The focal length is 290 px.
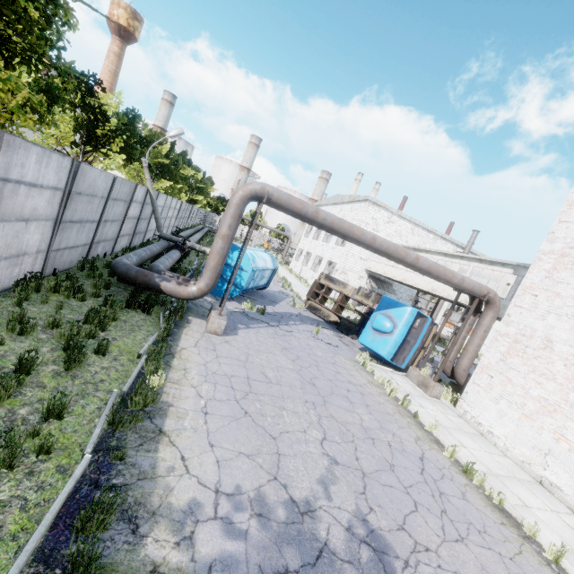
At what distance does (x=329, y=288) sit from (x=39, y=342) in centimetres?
1610

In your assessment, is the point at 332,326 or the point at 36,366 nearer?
the point at 36,366

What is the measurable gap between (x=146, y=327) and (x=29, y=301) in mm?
2801

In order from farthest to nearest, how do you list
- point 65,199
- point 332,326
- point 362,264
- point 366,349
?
point 362,264, point 332,326, point 366,349, point 65,199

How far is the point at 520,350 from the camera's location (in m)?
10.7

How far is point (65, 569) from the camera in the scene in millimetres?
2873

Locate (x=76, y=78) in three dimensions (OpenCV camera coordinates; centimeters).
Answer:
(-1279, -1268, 1745)

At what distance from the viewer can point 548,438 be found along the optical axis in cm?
910

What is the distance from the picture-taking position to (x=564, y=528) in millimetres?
7012

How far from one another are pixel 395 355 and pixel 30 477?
1409cm

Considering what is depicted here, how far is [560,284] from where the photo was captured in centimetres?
1021

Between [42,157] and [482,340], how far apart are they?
1656 cm

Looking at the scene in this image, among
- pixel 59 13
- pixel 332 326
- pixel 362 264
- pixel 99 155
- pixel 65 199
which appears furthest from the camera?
pixel 362 264

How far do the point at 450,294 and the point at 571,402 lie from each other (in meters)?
11.2

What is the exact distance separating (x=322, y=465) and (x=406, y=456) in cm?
292

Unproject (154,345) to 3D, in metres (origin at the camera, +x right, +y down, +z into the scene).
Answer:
(-3.32, 1.48, 7.21)

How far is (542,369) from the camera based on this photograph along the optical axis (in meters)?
9.85

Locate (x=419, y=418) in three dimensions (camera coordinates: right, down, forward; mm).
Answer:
(4530, 4499, 9828)

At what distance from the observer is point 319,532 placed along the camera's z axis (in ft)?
14.3

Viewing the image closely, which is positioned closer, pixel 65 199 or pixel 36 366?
pixel 36 366

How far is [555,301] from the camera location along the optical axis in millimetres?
10164

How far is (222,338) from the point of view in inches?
388
